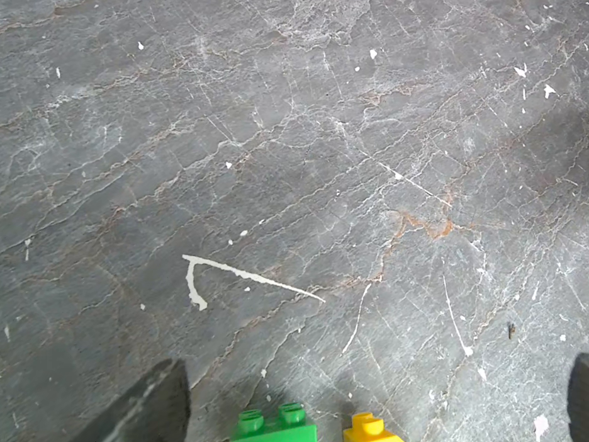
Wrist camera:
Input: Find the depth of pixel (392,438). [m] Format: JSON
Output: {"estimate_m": 0.175}
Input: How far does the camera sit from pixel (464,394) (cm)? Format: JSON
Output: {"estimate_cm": 21.2}
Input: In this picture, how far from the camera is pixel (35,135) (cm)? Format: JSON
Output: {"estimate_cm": 21.9}
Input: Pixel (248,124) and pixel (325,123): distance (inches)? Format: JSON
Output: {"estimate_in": 1.7}
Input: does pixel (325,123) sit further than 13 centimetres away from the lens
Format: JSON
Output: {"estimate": true}
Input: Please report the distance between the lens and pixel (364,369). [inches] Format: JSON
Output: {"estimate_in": 8.3}
